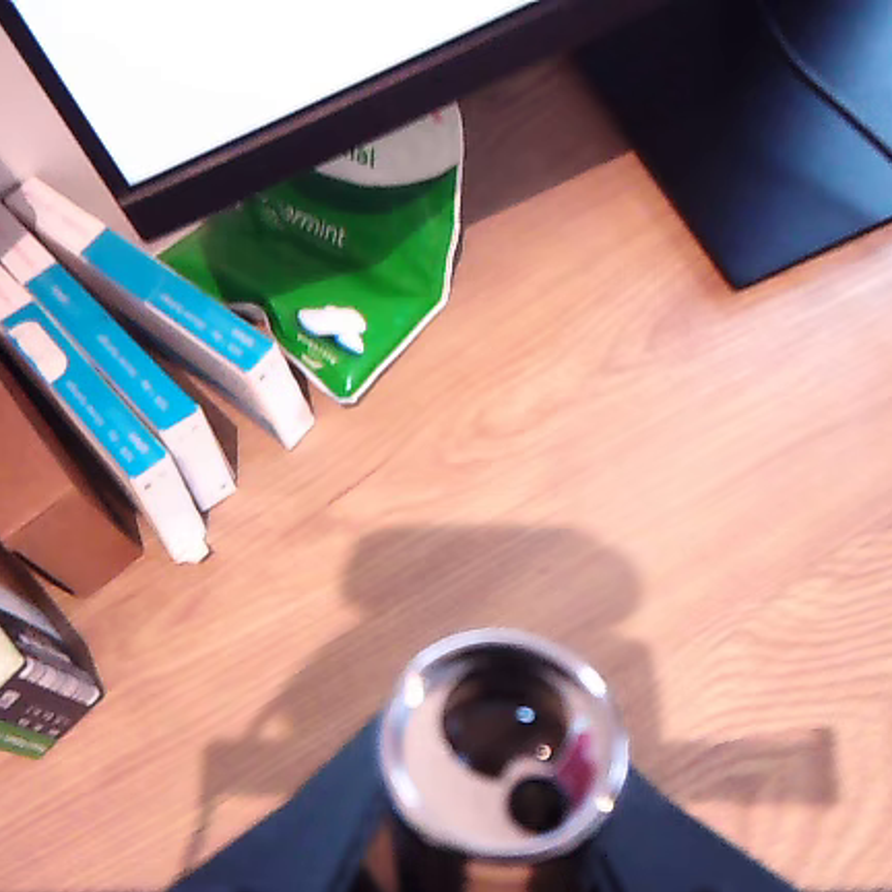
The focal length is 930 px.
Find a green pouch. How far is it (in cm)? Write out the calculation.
Position in the image: (352, 257)
Opposite edges: (267, 320), (459, 109)
Apparent span = sqrt((459 - 267)**2 + (320 - 109)**2) = 285 px
Actual span ~ 10.8 cm
Depth = focal length * actual span / apparent span = 930 * 10.8 / 285 = 35.2 cm
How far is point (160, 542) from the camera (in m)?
0.357
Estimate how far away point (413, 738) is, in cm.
6.9
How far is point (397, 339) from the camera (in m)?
0.368
